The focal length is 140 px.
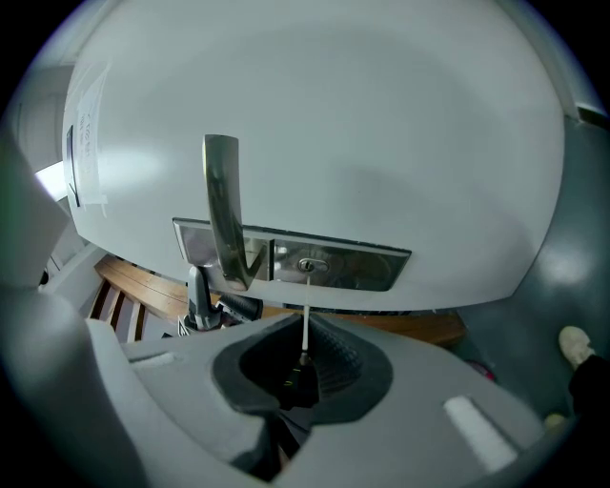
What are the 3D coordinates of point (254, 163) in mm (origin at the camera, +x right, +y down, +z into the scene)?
(-52, -79, 130)

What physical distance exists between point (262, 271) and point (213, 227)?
101 millimetres

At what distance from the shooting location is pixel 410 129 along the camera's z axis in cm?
10.9

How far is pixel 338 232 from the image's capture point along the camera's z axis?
0.163m

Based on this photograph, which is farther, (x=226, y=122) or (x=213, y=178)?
(x=226, y=122)

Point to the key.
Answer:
(305, 323)

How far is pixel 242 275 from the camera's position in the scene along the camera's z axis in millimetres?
130

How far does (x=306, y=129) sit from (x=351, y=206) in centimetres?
9.1

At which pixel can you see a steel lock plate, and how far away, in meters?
[354, 266], 0.177 meters

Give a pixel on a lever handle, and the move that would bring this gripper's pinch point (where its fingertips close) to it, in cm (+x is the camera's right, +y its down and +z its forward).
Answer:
[222, 204], offset (-5.0, -7.9, -1.7)

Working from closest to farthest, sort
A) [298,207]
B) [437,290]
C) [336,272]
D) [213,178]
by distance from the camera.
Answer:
[213,178], [298,207], [336,272], [437,290]

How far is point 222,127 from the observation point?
0.361 feet

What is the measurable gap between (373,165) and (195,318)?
360 millimetres

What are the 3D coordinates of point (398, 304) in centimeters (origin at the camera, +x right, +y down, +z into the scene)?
(17.2, 11.6, 22.7)

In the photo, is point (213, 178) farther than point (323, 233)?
No

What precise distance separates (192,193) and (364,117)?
204 millimetres

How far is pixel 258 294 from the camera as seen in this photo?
0.214 m

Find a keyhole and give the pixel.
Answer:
[308, 265]

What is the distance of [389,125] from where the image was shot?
4.33 inches

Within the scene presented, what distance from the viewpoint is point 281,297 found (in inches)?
8.45

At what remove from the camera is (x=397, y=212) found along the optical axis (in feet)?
0.499
